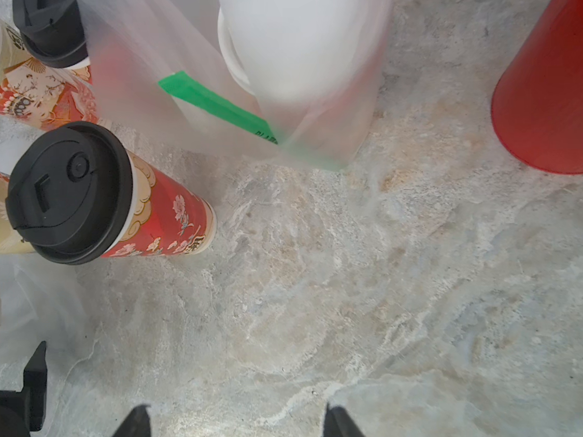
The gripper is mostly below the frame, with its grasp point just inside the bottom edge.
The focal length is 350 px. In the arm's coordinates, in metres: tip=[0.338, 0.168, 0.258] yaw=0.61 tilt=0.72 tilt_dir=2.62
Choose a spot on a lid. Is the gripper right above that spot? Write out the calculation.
Lid: at (70, 179)
Going straight down, the gripper lands at: (338, 333)
Gap right in the image ≈ -0.142 m
Gap up in the image ≈ 0.098 m
Image right, in the arm's axes = (cos(yaw), sin(yaw)) = (cos(0.61), sin(0.61)) = (0.820, 0.573)
Image up, in the arm's axes = (-sin(yaw), cos(yaw)) = (-0.573, 0.820)
Move = gap right × image right + gap up × image up = -0.142 × (0.820, 0.573) + 0.098 × (-0.573, 0.820) = (-0.173, -0.001) m
Target = tip + move = (0.338, 0.168) + (-0.173, -0.001) = (0.165, 0.167) m
Length of the move = √((-0.173)² + (-0.001)²) = 0.173 m
Lined up (within 0.02 m)? 0.173 ≥ 0.02, so no
